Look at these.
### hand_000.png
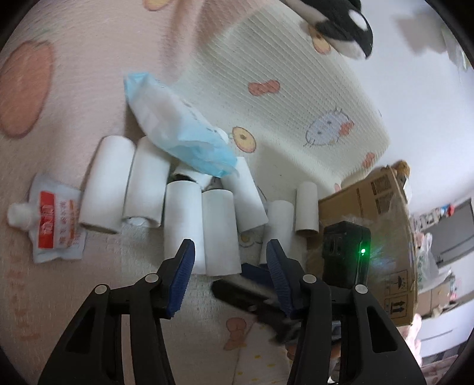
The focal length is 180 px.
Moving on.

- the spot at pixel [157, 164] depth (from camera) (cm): 16.8
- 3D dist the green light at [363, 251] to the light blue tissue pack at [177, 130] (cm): 18.9
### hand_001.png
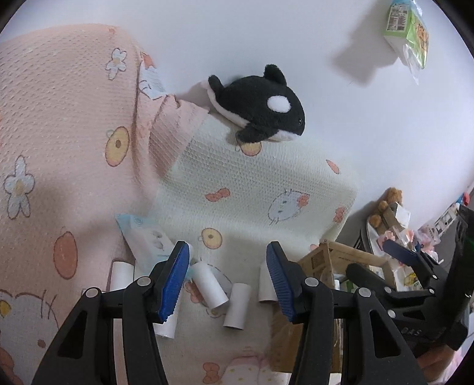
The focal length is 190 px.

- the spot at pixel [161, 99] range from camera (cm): 27.9
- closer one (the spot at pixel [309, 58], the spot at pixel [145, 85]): spot at pixel [145, 85]
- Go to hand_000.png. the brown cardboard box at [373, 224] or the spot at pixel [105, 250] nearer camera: spot at pixel [105, 250]
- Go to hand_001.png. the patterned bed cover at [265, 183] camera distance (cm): 39.5
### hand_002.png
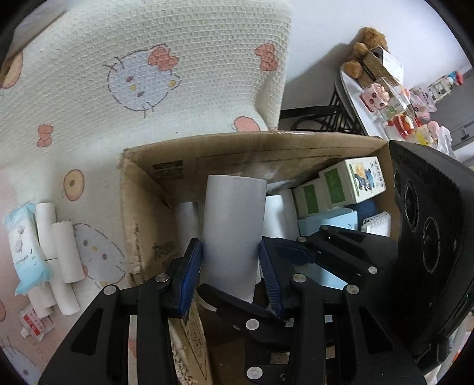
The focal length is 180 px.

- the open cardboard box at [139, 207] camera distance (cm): 9.1
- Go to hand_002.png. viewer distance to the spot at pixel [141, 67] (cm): 15.8
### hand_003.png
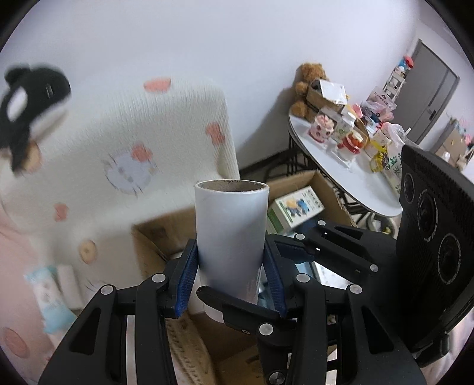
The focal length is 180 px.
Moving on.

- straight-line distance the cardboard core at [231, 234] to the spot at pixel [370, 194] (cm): 56.3
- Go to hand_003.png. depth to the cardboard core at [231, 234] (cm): 9.9
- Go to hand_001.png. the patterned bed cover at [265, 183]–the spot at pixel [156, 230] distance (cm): 23.8
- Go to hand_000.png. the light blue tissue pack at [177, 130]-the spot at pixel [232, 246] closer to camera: light blue tissue pack at [177, 130]
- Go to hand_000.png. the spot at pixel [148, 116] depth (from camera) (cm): 15.3
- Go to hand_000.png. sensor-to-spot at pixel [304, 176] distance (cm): 36.5
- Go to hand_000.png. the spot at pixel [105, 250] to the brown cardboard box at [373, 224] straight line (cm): 31.9
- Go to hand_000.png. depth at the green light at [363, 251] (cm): 12.3
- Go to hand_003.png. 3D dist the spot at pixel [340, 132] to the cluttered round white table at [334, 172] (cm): 13.5
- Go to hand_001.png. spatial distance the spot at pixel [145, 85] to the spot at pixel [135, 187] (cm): 19.0
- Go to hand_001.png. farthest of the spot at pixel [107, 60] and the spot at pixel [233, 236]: spot at pixel [233, 236]
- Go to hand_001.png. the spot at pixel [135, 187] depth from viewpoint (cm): 32.0
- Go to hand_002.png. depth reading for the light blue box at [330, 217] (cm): 15.7
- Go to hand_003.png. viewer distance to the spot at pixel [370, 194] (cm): 45.5
